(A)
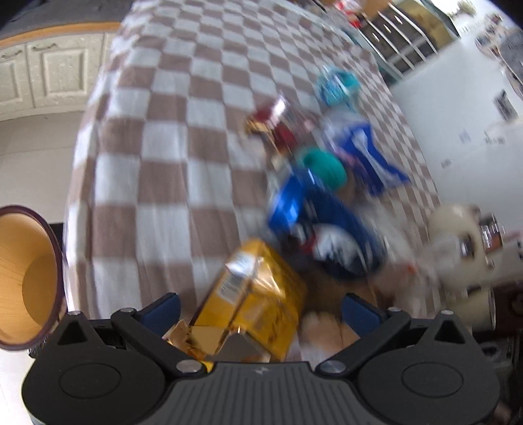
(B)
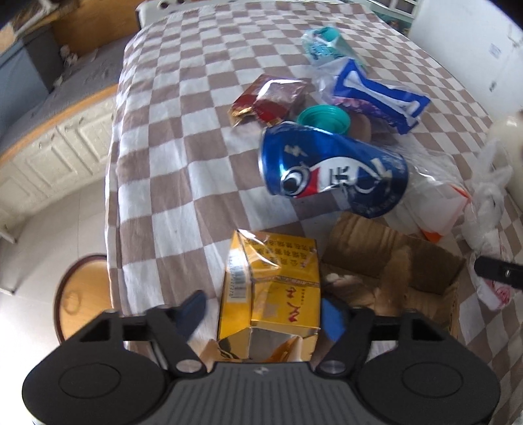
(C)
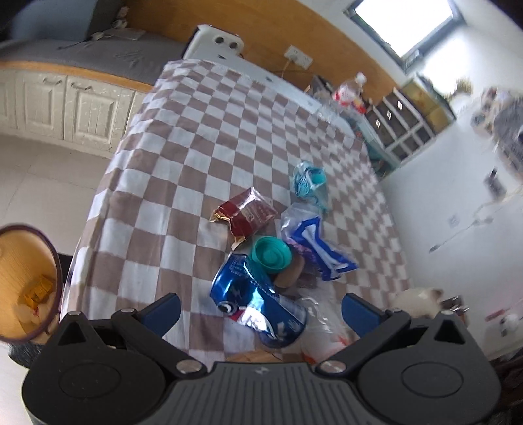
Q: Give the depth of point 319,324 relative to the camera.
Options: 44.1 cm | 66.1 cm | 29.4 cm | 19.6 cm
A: 29.4 cm
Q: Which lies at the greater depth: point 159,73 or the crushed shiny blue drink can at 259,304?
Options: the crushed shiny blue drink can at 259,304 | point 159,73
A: point 159,73
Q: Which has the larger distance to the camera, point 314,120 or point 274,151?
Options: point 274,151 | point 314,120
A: point 314,120
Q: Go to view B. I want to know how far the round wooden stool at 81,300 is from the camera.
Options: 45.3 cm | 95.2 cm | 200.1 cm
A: 45.3 cm
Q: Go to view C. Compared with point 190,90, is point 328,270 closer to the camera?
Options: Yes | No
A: Yes
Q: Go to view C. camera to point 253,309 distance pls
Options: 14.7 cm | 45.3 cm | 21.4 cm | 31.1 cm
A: 21.4 cm
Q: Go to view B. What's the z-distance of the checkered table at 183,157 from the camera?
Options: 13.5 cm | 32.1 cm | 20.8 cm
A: 20.8 cm
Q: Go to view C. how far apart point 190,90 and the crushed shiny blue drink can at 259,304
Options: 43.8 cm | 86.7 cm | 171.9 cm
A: 43.8 cm
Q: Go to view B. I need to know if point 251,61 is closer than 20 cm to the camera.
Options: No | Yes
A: No
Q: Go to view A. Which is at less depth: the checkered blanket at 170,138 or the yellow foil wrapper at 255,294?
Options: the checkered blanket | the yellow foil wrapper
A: the yellow foil wrapper
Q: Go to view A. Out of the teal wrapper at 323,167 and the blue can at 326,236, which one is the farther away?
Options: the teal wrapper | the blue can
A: the teal wrapper
